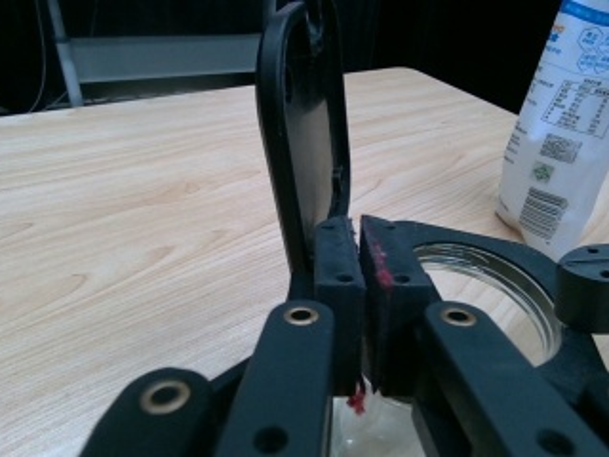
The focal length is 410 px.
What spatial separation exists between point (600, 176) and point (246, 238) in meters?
0.23

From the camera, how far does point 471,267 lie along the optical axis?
0.525ft

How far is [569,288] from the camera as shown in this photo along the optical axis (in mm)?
120

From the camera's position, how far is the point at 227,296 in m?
0.23

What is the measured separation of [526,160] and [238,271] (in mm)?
204

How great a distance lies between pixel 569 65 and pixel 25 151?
1.291 ft

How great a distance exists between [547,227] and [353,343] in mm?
260

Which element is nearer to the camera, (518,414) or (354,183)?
(518,414)

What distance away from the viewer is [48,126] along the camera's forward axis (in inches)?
14.36

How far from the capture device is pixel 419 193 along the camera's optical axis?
34.1 cm

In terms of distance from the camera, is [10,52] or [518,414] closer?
[518,414]

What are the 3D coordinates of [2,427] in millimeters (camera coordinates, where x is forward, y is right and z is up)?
(168, -121, -80)

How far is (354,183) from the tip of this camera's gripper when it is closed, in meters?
0.23

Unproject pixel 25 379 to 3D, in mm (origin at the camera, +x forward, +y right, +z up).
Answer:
(184, -123, -67)

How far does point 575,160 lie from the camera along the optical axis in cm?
25.1

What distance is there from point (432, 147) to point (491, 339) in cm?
38.6

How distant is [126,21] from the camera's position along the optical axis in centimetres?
142.5

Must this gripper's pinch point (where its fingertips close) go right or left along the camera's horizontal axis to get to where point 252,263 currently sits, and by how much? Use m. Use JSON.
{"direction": "left", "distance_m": 0.045}

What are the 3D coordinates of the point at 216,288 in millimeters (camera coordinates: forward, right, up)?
(238, -51, -34)

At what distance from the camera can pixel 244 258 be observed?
0.853ft

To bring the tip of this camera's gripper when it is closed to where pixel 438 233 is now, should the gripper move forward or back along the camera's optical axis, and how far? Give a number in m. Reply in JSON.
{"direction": "forward", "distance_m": 0.049}

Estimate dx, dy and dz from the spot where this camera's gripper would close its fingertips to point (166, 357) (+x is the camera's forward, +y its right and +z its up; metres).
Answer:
(0.087, -0.079, -0.054)

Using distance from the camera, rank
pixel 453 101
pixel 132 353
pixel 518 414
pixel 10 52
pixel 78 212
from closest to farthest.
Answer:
1. pixel 518 414
2. pixel 132 353
3. pixel 78 212
4. pixel 453 101
5. pixel 10 52

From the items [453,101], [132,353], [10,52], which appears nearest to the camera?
[132,353]

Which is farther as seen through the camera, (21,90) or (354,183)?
(21,90)

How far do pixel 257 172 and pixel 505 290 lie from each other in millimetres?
228

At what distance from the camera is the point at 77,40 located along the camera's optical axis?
1.34 metres
